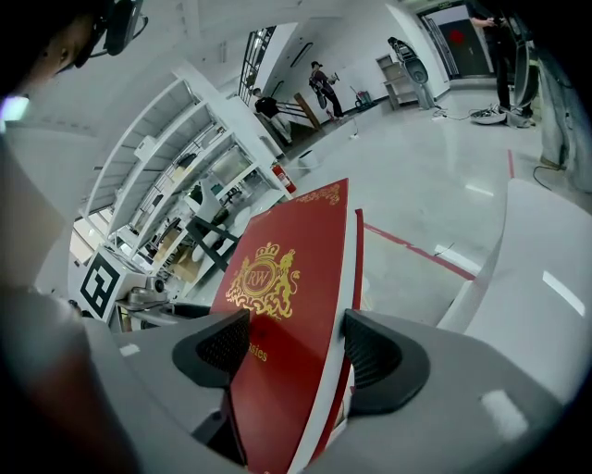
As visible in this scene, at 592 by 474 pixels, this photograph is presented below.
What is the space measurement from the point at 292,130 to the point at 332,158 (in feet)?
9.596

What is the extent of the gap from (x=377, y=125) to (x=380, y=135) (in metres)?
0.767

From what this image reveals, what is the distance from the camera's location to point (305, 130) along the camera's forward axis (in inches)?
143.26

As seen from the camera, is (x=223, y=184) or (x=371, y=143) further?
(x=371, y=143)

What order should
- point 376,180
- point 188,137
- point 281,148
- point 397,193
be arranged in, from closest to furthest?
point 397,193
point 376,180
point 188,137
point 281,148

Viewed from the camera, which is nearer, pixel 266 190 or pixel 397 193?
pixel 397 193

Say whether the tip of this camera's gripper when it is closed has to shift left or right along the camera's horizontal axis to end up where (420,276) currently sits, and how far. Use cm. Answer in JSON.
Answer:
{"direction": "right", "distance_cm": 48.1}

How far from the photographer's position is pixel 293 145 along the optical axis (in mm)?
3613

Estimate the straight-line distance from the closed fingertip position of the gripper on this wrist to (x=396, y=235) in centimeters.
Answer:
69.3

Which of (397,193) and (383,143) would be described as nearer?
(397,193)

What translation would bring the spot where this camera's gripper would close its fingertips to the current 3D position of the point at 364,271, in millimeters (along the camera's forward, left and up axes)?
(477, -317, -89)

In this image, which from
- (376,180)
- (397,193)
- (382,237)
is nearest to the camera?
(382,237)

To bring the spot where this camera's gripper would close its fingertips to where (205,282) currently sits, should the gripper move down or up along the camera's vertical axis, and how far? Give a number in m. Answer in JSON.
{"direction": "down", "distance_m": 0.533}

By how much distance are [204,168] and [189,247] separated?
104.8cm

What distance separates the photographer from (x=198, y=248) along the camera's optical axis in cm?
100.4

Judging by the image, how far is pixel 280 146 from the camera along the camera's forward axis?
3.340 metres

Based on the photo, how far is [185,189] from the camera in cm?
149.1

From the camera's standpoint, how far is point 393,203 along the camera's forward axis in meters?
0.716

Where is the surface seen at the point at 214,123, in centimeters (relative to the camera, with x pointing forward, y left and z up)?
(116.6, 91.2, 130.3)

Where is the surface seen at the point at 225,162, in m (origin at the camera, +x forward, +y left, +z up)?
(1.208, 0.702, 0.774)

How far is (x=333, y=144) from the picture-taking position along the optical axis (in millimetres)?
2022

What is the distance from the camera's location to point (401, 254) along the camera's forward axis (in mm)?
521

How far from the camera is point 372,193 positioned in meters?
0.884

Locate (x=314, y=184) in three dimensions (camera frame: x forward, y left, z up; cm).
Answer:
(158.3, -21.6, 65.4)

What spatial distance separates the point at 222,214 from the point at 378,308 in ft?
7.433

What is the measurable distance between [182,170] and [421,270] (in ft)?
6.176

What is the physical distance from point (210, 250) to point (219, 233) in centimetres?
13.6
